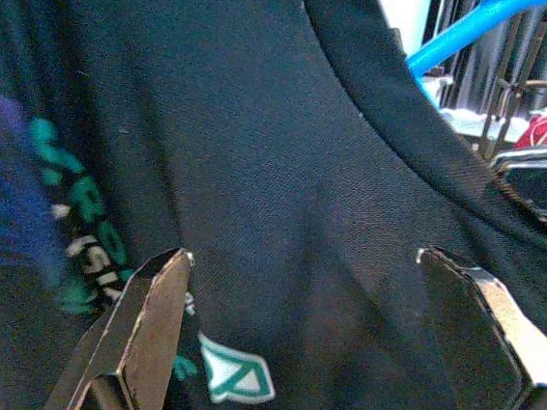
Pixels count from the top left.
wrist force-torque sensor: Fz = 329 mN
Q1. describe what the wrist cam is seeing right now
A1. Dark fabric, likely a garment, fills most of the view, with teal and white printed markings toward the lower left. Two gripper fingers come in from the bottom corners. A bright blue plastic piece and some cluttered background show at the upper right.

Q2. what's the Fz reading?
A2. Fz is reading 329 mN.

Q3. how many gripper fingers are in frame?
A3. Two

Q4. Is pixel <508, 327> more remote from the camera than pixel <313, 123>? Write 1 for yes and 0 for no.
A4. 0

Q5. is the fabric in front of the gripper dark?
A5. Yes, it's dark.

